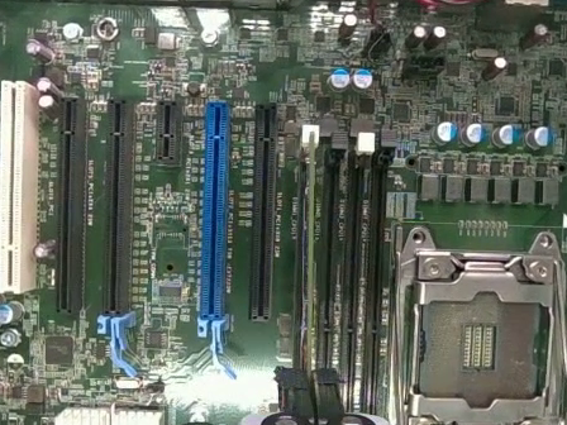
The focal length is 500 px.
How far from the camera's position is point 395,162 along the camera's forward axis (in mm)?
215

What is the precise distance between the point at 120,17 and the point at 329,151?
4.20 inches

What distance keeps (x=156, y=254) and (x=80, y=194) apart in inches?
1.63

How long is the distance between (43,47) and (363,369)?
19.2 centimetres

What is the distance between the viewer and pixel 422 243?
0.214 metres

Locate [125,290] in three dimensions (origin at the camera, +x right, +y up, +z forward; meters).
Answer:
(-0.067, -0.033, 0.211)

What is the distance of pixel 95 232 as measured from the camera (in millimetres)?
214

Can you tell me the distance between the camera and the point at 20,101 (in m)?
0.200

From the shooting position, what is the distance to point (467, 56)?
0.216 meters

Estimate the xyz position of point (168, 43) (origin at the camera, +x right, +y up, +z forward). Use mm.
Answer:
(-49, 72, 214)

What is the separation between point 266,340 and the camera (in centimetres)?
21.5

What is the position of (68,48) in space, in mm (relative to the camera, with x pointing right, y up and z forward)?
(-92, 70, 214)

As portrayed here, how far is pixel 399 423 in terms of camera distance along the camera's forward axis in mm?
212

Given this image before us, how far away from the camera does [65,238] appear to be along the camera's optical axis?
0.209 metres

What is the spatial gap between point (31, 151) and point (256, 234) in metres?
0.100

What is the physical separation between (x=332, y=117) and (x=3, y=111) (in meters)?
0.133

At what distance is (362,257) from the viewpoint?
0.214m

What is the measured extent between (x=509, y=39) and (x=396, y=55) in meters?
0.050
